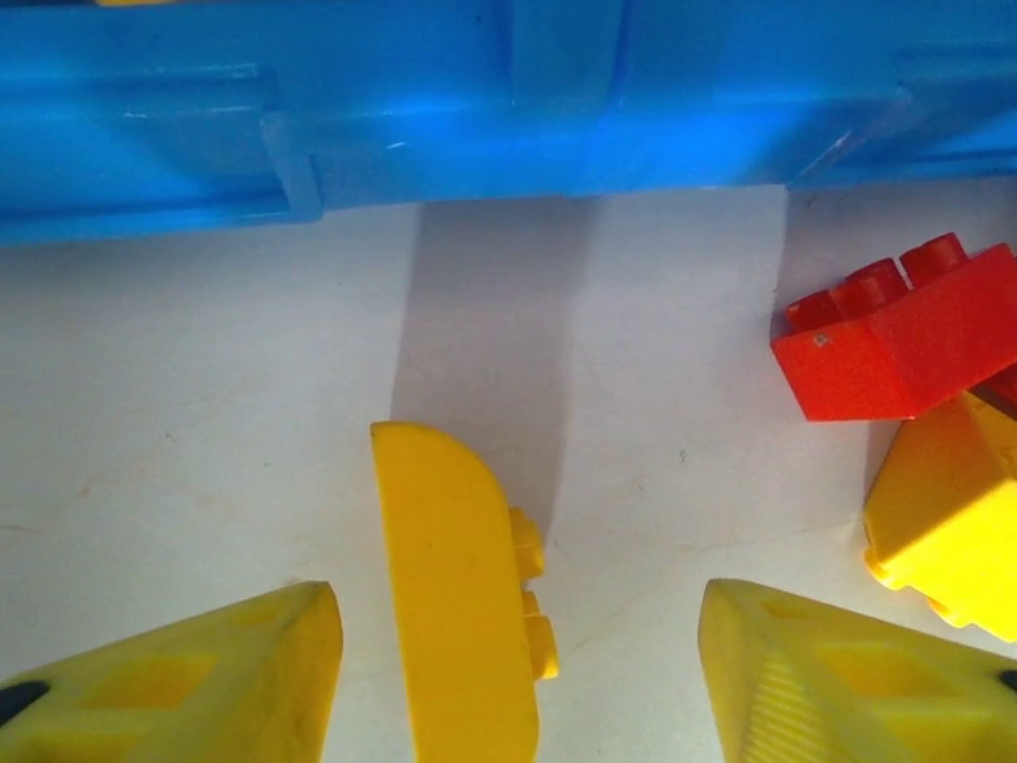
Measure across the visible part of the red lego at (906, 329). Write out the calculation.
Physical size ≈ 2.6 cm
Edge pixels: (874, 264), (942, 400)
Apparent size = sqrt((942 - 874)^2 + (400 - 264)^2) = 152 px
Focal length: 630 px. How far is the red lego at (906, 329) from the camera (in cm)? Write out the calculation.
Distance = focal length * physical size / apparent size = 630 * 2.6 / 152 = 10.8 cm
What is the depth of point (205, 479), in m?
0.120
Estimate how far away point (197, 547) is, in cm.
11.9
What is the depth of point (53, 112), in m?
0.069
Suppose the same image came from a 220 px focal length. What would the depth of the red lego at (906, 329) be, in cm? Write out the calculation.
Distance = focal length * physical size / apparent size = 220 * 2.6 / 152 = 3.8 cm
